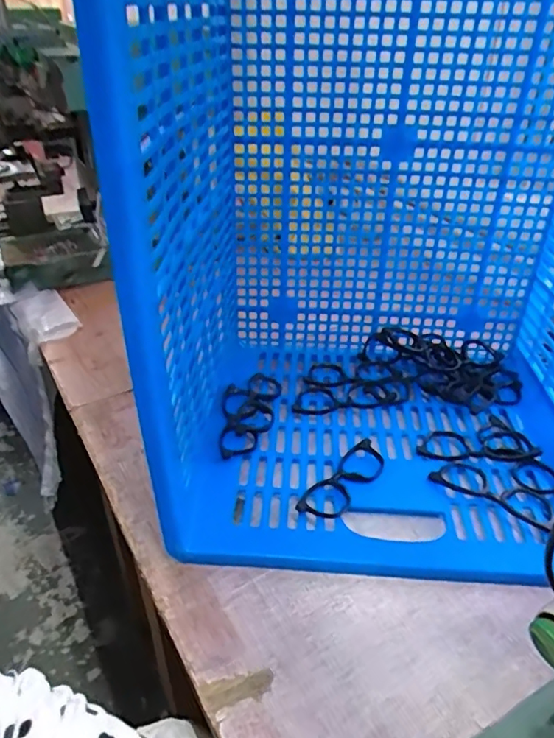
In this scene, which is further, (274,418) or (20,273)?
(20,273)

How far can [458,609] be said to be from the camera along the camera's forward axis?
20.54 inches

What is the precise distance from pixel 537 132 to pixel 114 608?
4.121 feet

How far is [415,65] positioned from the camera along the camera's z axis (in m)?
0.645

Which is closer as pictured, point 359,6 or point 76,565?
point 359,6

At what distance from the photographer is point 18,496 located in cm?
156.3

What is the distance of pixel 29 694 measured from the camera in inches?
12.03

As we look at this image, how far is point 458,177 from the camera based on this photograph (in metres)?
0.711

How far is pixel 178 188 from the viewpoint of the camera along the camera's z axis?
48.6 cm

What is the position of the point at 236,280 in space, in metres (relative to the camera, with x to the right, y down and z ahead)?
(-0.057, -0.125, 0.785)

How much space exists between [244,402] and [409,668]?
366 millimetres

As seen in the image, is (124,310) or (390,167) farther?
(390,167)

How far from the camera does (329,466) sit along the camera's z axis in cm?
66.4

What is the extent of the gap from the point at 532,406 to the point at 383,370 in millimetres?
208

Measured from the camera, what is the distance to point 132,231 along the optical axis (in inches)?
13.98

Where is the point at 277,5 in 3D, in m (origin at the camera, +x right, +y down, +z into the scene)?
(0.000, -0.399, 0.606)

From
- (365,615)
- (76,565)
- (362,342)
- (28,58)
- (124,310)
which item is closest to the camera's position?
(124,310)

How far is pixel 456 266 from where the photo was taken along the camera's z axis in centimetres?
77.6

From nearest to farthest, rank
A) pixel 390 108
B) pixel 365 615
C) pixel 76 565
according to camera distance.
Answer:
pixel 365 615 < pixel 390 108 < pixel 76 565

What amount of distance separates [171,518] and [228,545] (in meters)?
0.068

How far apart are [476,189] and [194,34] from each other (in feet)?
1.312

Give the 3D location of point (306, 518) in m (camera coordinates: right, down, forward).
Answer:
(0.032, 0.159, 0.586)

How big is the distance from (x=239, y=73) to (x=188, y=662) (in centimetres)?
62.8
